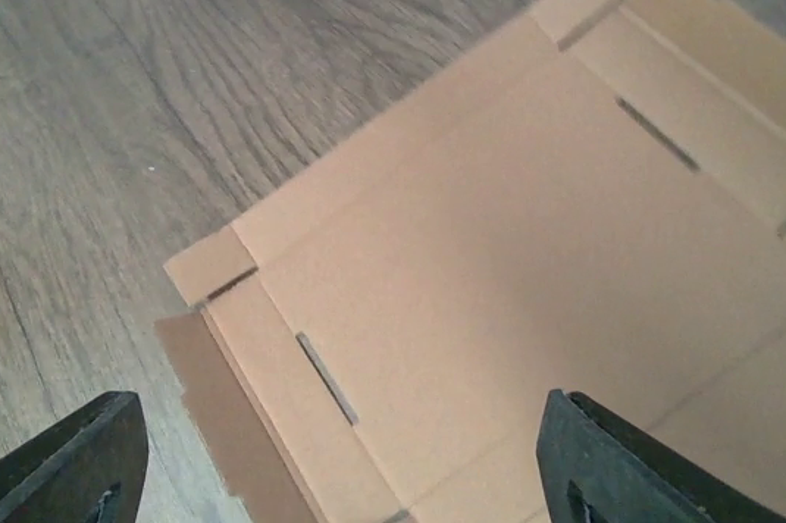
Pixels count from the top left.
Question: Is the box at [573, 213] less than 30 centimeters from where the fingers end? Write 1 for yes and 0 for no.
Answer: 1

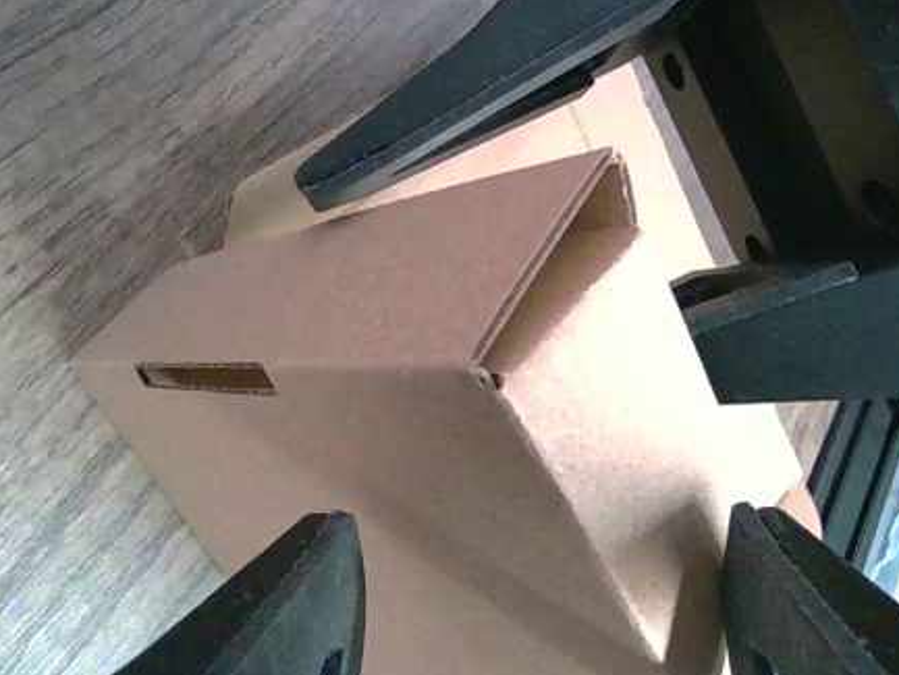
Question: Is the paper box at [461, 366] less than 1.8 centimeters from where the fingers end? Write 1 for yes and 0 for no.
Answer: 0

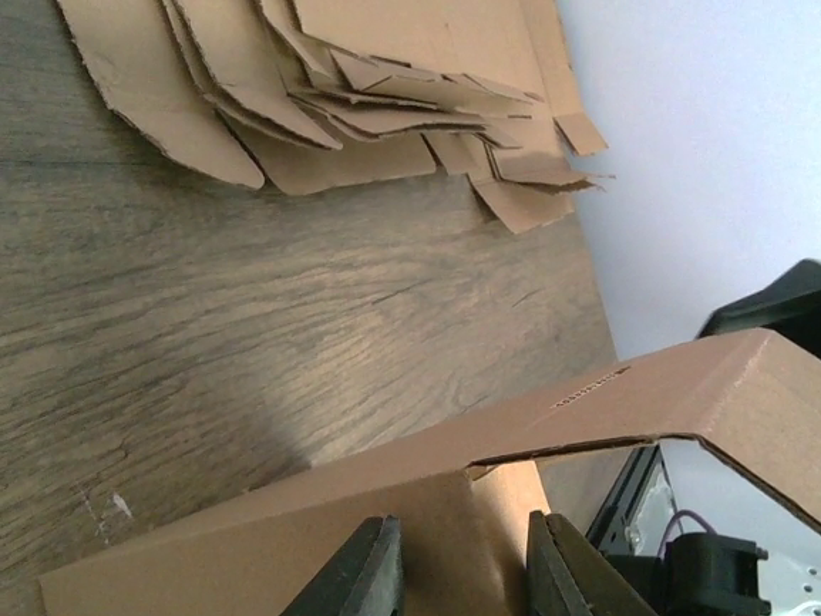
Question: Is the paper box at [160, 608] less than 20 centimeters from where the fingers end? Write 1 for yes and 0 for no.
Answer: 1

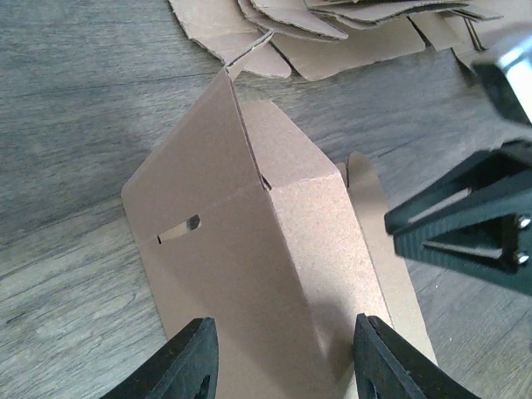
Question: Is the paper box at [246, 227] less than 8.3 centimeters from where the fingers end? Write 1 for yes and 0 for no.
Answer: 1

